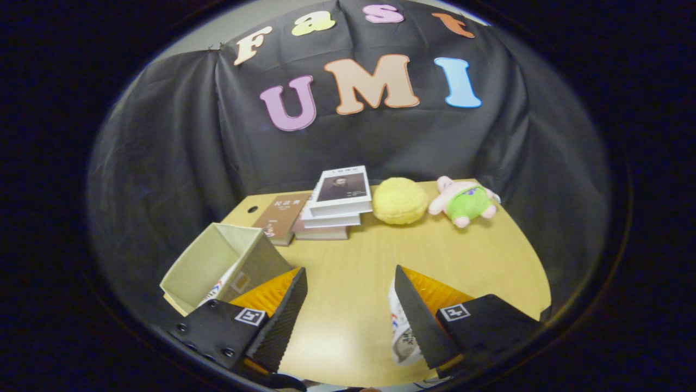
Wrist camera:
> Looking at this photo, what's the depth of the surface at (426, 86)?
(A) 56.5 centimeters
(B) 30.8 centimeters
(A) 56.5 centimeters
> need distance the yellow plush ball at (399, 200) to the wooden table at (435, 256)
(A) 9.2 centimeters
(B) 1.9 centimeters
(C) 4.2 centimeters
(D) 20.1 centimeters
(D) 20.1 centimeters
> Estimate depth: the surface at (390, 130).
(A) 27.6 centimeters
(B) 45.3 centimeters
(C) 74.3 centimeters
(C) 74.3 centimeters
> Camera distance of the yellow plush ball at (399, 200)?
(A) 81.5 centimeters
(B) 49.1 centimeters
(C) 29.6 centimeters
(B) 49.1 centimeters
